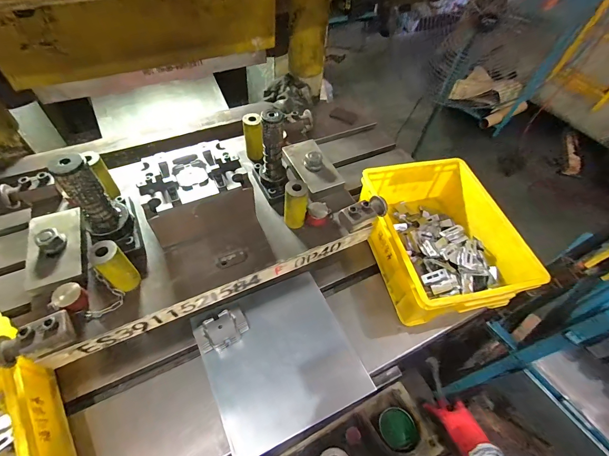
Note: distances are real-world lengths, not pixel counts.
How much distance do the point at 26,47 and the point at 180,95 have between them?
3.357 feet

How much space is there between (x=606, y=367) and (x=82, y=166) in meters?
1.378

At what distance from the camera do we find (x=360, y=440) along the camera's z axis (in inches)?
24.02

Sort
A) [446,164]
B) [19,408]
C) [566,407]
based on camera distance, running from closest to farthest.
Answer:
[19,408], [446,164], [566,407]

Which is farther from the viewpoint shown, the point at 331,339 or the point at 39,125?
the point at 39,125

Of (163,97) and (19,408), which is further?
(163,97)

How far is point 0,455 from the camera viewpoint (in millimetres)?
439

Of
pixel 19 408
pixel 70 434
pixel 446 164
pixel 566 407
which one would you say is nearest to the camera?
pixel 19 408

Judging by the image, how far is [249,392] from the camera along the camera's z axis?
21.88 inches

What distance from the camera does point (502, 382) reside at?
1033 mm

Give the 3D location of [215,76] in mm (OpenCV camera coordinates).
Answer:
(-340, -576, 1168)

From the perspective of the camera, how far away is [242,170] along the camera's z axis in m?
0.542

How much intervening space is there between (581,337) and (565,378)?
0.762 ft

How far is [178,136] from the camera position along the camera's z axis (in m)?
0.845

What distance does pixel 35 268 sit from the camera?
48.6 cm

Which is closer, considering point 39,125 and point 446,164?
point 446,164

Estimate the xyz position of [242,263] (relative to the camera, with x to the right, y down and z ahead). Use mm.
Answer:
(-111, 63, 549)

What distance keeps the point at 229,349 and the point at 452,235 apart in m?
0.544

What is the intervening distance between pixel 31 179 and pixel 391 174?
29.37 inches

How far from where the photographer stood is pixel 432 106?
2026mm

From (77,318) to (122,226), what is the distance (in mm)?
159

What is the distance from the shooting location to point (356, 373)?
576mm

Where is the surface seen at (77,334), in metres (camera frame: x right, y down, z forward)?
(-0.337, 0.158, 0.452)
